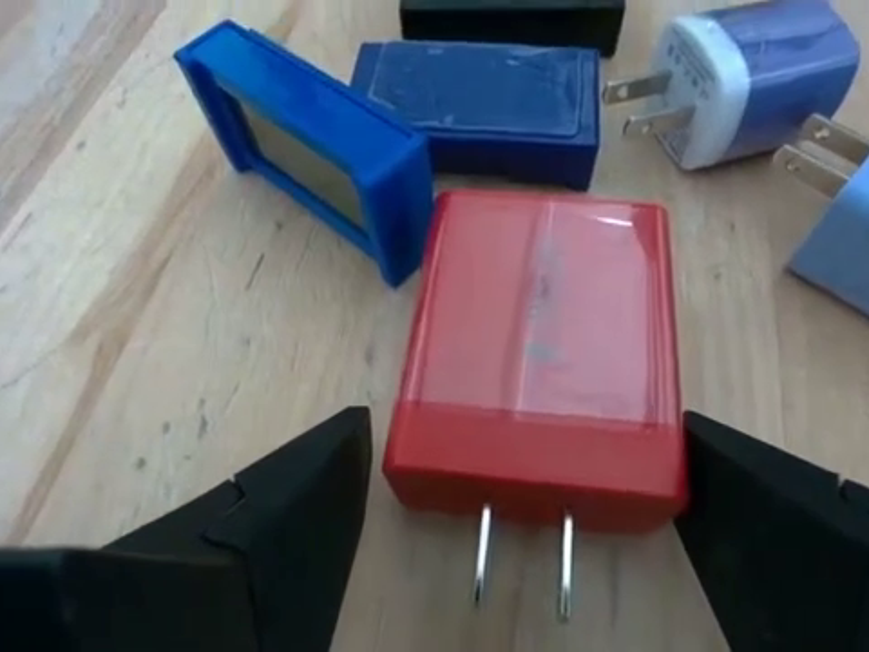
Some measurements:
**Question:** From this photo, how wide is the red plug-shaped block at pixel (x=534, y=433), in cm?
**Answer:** 4.4 cm

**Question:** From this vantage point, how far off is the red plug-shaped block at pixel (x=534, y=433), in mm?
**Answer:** 89 mm

